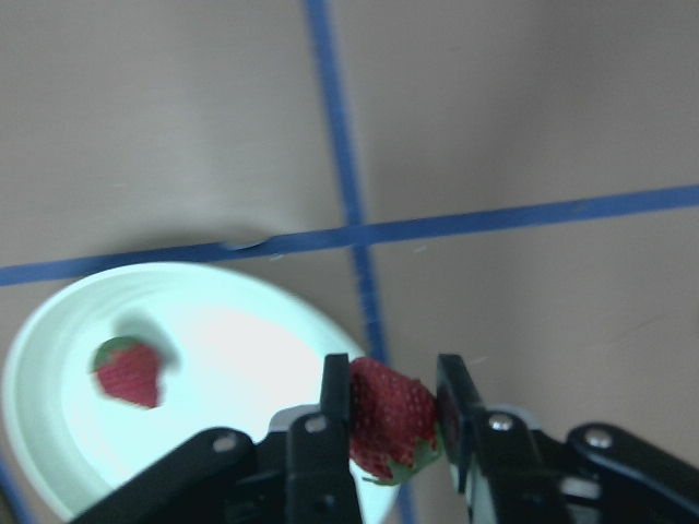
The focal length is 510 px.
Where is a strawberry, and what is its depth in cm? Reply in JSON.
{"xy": [394, 426], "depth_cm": 14.0}
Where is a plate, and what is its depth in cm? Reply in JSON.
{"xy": [244, 344], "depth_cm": 25.2}
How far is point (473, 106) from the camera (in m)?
0.214
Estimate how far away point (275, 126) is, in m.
0.222
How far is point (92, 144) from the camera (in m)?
0.230
